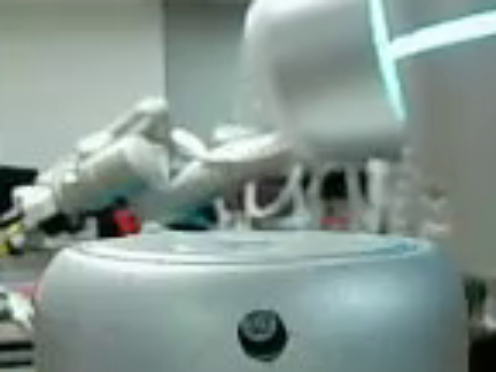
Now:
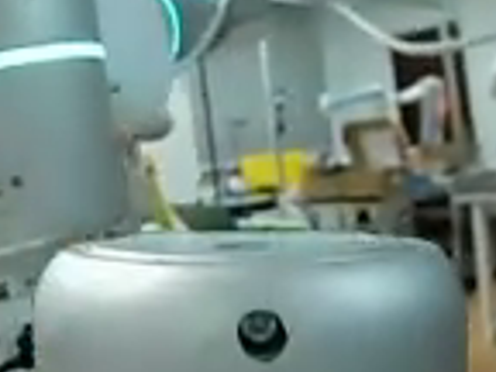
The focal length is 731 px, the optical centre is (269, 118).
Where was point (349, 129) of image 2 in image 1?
out of view
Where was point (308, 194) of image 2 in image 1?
out of view
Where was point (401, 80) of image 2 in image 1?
out of view
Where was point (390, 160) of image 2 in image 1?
out of view
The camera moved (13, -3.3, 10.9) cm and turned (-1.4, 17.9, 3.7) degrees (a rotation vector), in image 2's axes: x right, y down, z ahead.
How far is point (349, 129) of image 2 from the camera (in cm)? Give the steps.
Same point in image 1: out of view, so can't triangulate
Estimated depth: about 457.3 cm
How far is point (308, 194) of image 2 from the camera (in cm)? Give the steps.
Same point in image 1: out of view, so can't triangulate
Estimated depth: about 469.8 cm
